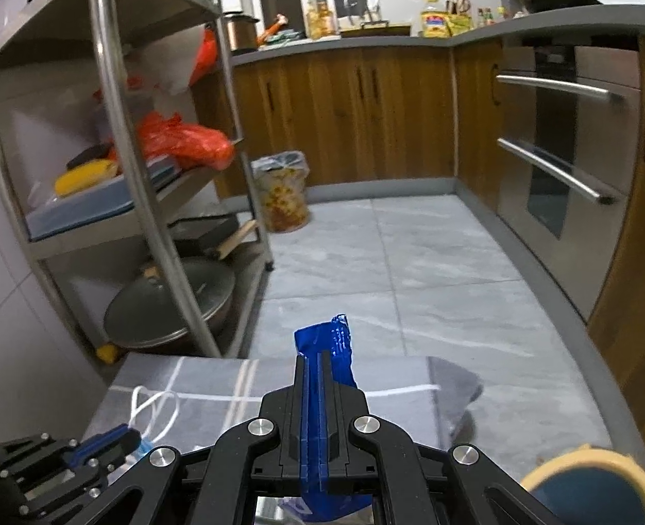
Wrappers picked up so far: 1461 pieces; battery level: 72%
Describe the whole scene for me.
A black gripper holds a shiny blue wrapper in a kitchen with a grey tiled floor. A metal rack with a lidded pan and other items stands on the left, and wooden cabinets curve around the back under a dark countertop. A stainless steel appliance with long handles is built in on the right.
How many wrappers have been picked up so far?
So far, 1461 wrappers have been picked up.
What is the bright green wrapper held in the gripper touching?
The wrapper in the gripper is blue, not green, and it is touching the gripper's black jaws.
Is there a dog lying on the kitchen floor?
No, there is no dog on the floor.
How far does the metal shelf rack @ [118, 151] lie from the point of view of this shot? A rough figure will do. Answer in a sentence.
The distance between the lens and the metal shelf rack @ [118, 151] is 35 centimetres.
